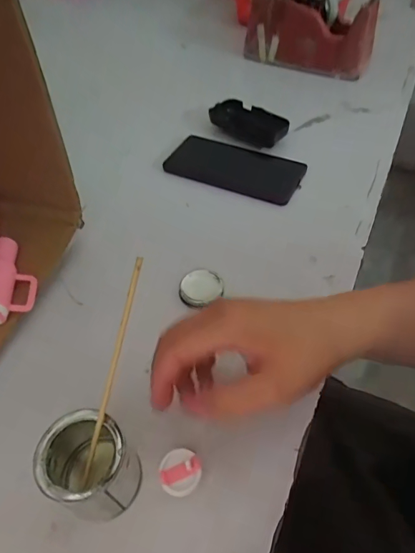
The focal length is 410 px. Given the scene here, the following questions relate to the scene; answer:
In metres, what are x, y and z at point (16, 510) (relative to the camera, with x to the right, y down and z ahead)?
(-0.128, 0.158, 0.275)

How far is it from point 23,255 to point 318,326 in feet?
0.92

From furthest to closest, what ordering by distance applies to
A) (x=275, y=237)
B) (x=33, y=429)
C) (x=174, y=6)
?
1. (x=174, y=6)
2. (x=275, y=237)
3. (x=33, y=429)

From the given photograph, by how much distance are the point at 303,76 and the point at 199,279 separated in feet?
1.47

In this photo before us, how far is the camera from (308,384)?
245mm

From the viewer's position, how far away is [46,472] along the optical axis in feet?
0.77

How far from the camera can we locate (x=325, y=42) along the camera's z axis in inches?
24.41

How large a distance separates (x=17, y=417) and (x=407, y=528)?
0.32 meters

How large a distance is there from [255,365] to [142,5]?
0.95m

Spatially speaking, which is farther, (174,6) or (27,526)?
(174,6)

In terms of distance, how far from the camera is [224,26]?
79.3 centimetres

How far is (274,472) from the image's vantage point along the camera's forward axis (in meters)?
0.28

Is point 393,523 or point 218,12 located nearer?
point 393,523

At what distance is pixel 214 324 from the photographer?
10.06 inches

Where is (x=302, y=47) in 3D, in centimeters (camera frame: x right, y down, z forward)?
(15.3, -37.1, 66.1)

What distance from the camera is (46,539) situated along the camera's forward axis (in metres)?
0.27

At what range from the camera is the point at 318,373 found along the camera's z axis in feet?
0.81

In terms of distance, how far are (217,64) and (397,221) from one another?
1046 mm

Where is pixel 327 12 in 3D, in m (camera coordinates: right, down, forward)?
(0.191, -0.422, 0.652)

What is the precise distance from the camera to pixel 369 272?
158.8cm

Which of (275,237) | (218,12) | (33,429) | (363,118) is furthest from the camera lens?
(218,12)

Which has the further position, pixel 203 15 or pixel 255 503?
pixel 203 15

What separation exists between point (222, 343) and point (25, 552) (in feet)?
0.61
